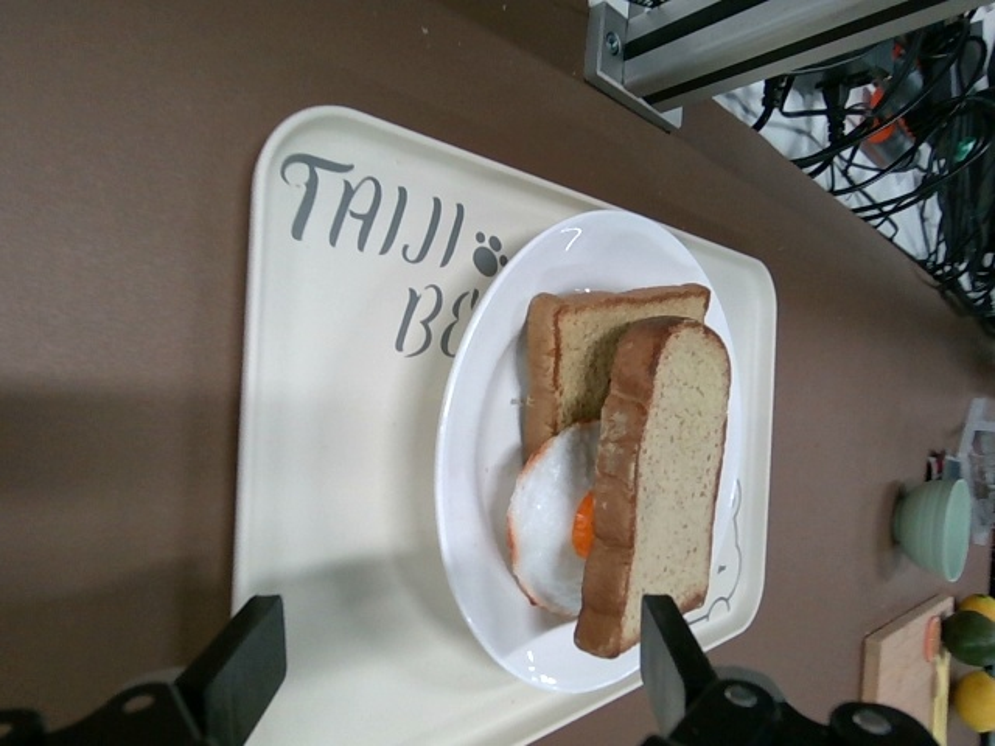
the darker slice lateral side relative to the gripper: right
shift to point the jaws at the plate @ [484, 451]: 0cm right, 2cm up
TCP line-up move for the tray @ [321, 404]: 6cm left, 5cm up
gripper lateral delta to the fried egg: 3cm right
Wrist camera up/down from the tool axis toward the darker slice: up
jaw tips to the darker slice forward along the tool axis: 10cm
